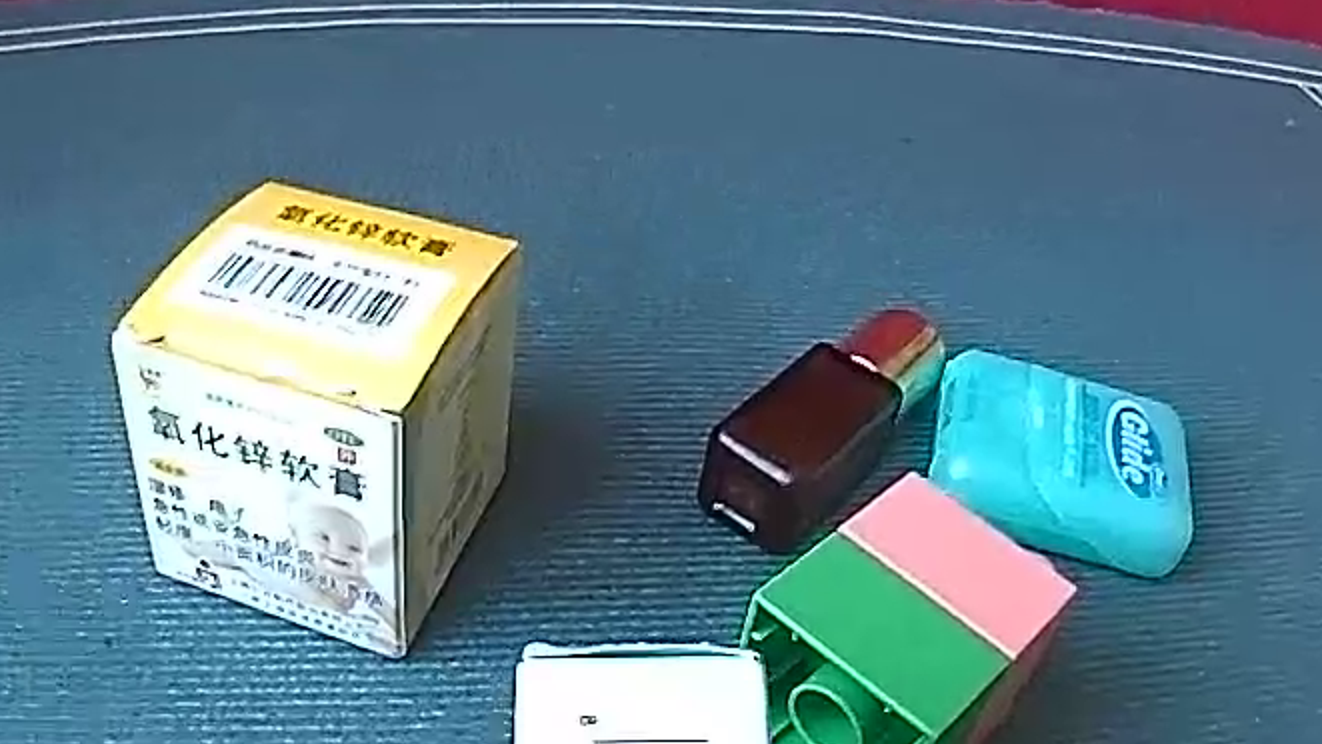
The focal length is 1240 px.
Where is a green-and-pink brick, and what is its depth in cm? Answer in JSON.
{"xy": [911, 645], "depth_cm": 15.8}
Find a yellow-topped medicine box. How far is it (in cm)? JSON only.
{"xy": [311, 415], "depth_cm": 15.7}
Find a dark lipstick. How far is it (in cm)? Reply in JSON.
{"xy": [821, 425], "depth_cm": 20.7}
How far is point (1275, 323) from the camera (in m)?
0.29
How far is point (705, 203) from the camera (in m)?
0.30
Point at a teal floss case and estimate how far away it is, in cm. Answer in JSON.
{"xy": [1071, 455], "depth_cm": 21.1}
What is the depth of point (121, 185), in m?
0.28
